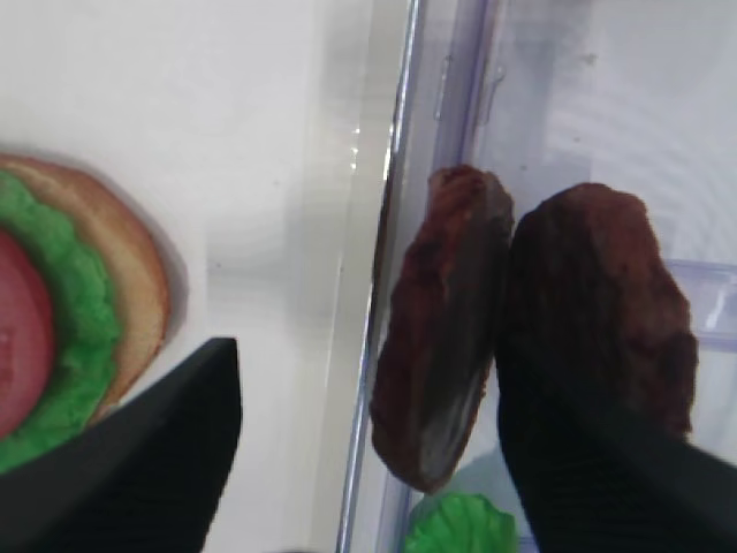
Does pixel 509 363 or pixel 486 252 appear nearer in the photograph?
pixel 509 363

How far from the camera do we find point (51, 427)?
176mm

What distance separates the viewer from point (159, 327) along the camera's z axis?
18.1 centimetres

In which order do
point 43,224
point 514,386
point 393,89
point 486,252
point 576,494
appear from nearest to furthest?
point 576,494
point 514,386
point 486,252
point 43,224
point 393,89

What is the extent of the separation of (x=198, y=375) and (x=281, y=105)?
111mm

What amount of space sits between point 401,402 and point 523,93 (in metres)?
0.120

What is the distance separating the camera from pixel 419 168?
195mm

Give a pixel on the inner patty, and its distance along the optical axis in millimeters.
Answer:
[445,391], 129 millimeters

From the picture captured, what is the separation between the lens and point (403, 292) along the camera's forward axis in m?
0.123

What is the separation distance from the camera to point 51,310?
169 millimetres

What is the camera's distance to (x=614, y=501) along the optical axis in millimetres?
71

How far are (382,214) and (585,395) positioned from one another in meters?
0.116

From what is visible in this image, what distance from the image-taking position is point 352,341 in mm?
208

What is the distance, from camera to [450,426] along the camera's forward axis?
136mm

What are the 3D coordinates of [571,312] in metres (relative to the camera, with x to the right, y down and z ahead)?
(0.049, 0.013, 0.140)

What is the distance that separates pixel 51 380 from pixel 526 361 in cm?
14.4

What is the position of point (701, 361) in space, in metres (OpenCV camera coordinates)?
(0.131, 0.040, 0.224)

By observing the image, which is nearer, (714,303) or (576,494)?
(576,494)
